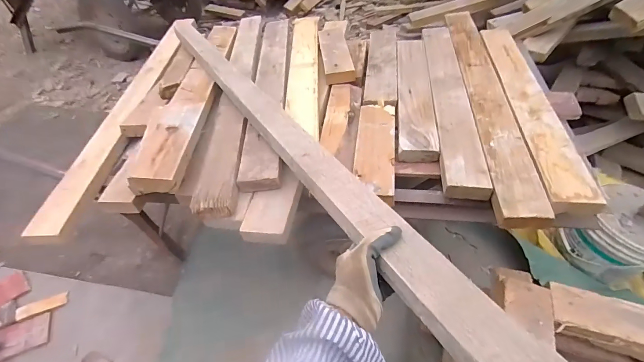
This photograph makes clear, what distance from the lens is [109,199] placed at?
729 millimetres

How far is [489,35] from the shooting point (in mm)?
1052

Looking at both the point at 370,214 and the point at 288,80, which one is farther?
the point at 288,80

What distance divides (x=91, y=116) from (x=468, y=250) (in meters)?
1.814

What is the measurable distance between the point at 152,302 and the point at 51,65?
1.785 meters

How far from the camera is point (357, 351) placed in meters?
0.368

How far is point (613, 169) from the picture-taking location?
1.273 m

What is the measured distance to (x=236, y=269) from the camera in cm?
103.0

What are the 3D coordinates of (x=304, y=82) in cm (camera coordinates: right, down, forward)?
(-4.8, -27.0, 90.1)

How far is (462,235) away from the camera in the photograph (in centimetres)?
121.4

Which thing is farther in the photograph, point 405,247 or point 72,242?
point 72,242

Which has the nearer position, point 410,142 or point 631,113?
point 410,142

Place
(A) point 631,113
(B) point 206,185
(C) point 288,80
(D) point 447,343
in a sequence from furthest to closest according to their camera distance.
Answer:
(A) point 631,113 → (C) point 288,80 → (B) point 206,185 → (D) point 447,343

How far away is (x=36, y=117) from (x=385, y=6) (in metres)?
2.358

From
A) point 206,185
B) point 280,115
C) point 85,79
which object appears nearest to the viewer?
point 206,185

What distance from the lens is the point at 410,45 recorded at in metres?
1.053

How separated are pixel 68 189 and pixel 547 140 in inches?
42.47

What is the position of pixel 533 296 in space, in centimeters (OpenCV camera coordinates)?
(41.8, 22.8, 64.6)

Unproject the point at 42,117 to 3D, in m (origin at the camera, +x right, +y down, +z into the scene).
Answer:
(-1.408, -0.322, 1.654)

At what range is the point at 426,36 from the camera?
1094 mm

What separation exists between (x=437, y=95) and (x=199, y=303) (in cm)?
88.4

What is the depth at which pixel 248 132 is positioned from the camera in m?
0.762

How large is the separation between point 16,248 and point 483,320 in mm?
1484
